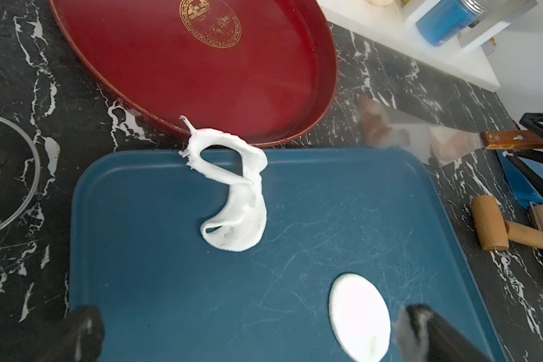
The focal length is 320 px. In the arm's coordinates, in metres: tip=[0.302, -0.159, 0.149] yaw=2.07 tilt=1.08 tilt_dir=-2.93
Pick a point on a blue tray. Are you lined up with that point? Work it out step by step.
Blue tray: at (224, 355)
Where the gripper would land if it went straight down: (151, 332)
Error right in the picture: about 0.050 m
Error up in the picture: about -0.011 m
Picture right, in the arm's axes = (cos(yaw), sin(yaw)) = (cos(2.07), sin(2.07)) = (-0.479, 0.878)
Picture up, in the arm's axes = (-sin(yaw), cos(yaw)) = (-0.878, -0.479)
Move = error right * picture right + error up * picture up = 0.050 * (-0.479, 0.878) + (-0.011) * (-0.878, -0.479) = (-0.014, 0.049) m
Target = tip + move = (0.302, -0.159) + (-0.014, 0.049) = (0.288, -0.110) m
Length of the move = sqrt((-0.014)^2 + 0.049^2) = 0.051 m
Lined up (within 0.02 m)? 0.051 >= 0.02, so no
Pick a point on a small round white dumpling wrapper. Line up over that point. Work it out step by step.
Small round white dumpling wrapper: at (357, 309)
Where the gripper would land if it went straight down: (151, 332)
Error right in the picture: about 0.169 m
Error up in the picture: about 0.017 m
Picture right, in the arm's axes = (cos(yaw), sin(yaw)) = (cos(2.07), sin(2.07)) = (-0.479, 0.878)
Picture up, in the arm's axes = (-sin(yaw), cos(yaw)) = (-0.878, -0.479)
Move = error right * picture right + error up * picture up = 0.169 * (-0.479, 0.878) + 0.017 * (-0.878, -0.479) = (-0.096, 0.140) m
Target = tip + move = (0.302, -0.159) + (-0.096, 0.140) = (0.206, -0.019) m
Length of the move = sqrt((-0.096)^2 + 0.140^2) = 0.170 m
Lined up to begin with (within 0.02 m)? 0.170 >= 0.02, so no
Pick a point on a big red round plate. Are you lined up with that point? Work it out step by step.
Big red round plate: at (193, 24)
Where the gripper would land if it went straight down: (151, 332)
Error right in the picture: about -0.001 m
Error up in the picture: about 0.260 m
Picture right, in the arm's axes = (cos(yaw), sin(yaw)) = (cos(2.07), sin(2.07)) = (-0.479, 0.878)
Picture up, in the arm's axes = (-sin(yaw), cos(yaw)) = (-0.878, -0.479)
Move = error right * picture right + error up * picture up = -0.001 * (-0.479, 0.878) + 0.260 * (-0.878, -0.479) = (-0.228, -0.125) m
Target = tip + move = (0.302, -0.159) + (-0.228, -0.125) = (0.074, -0.284) m
Length of the move = sqrt((-0.228)^2 + (-0.125)^2) = 0.260 m
Lined up (within 0.02 m)? 0.260 >= 0.02, so no
